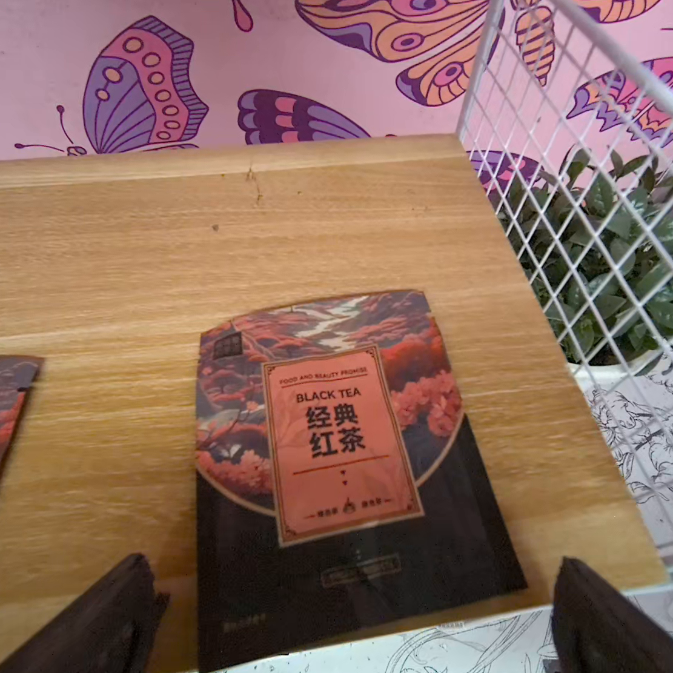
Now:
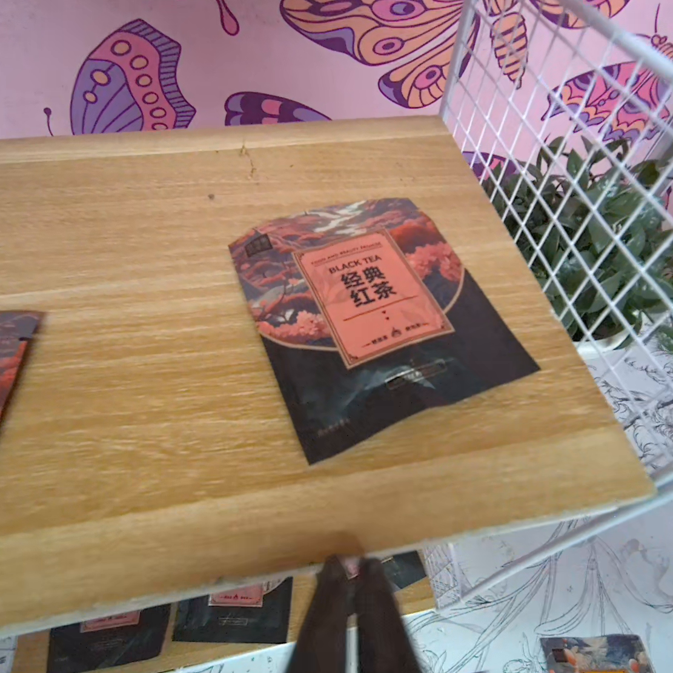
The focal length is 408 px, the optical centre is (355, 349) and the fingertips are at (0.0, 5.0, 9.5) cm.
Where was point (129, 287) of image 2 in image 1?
[129, 330]
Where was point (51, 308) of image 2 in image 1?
[50, 352]
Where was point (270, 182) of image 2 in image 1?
[276, 210]
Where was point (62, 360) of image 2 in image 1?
[60, 411]
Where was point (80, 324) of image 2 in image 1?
[78, 371]
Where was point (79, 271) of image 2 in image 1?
[79, 310]
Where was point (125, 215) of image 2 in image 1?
[127, 247]
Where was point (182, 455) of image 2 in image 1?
[176, 522]
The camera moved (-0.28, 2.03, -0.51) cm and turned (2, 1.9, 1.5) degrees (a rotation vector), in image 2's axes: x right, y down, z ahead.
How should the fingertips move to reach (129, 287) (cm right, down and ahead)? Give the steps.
In image 1: (129, 330)
Lens distortion: small
With the camera's turn undone = (129, 330) rotated by (-2, -1.9, -1.5) degrees = (111, 350)
Parallax in y = 350 − 287 = 63 px
Pixels from centre = 350 − 349 = 1 px
Depth = (focal length × move down − pixels from centre × move ahead) / parallax = (408 × 2.03 − 1 × (-0.51)) / 63 = (828.24 − (-0.51)) / 63 = 828.75 / 63 = 13.2 cm
Right of the camera = (x − centre x) × depth / focal length = (129 − 355) × 13.2 / 408 = -7.3 cm
Down from the camera = (y − centre y) × depth / focal length = (287 − 349) × 13.2 / 408 = -2.0 cm
Offset = (right, down, depth) − fingertips = (-7.3, -2.0, 13.2) − (0.0, 5.0, 9.5) = (-7.3, -7.0, 3.7) cm
Between the fingers? no
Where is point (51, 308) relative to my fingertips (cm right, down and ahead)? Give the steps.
In image 1: (50, 352)
Lens distortion: small
With the camera's turn undone = (50, 352) rotated by (-2, -1.9, -1.5) degrees = (28, 375)
Parallax in y = 375 − 308 = 67 px
Pixels from centre = 375 − 349 = 26 px
Depth = (focal length × move down − pixels from centre × move ahead) / parallax = (408 × 2.03 − 26 × (-0.51)) / 67 = (828.24 − (-13.26)) / 67 = 841.5 / 67 = 12.6 cm
Right of the camera = (x − centre x) × depth / focal length = (51 − 355) × 12.6 / 408 = -9.4 cm
Down from the camera = (y − centre y) × depth / focal length = (308 − 349) × 12.6 / 408 = -1.3 cm
Offset = (right, down, depth) − fingertips = (-9.4, -1.3, 12.6) − (0.0, 5.0, 9.5) = (-9.4, -6.3, 3.1) cm
Between the fingers? no
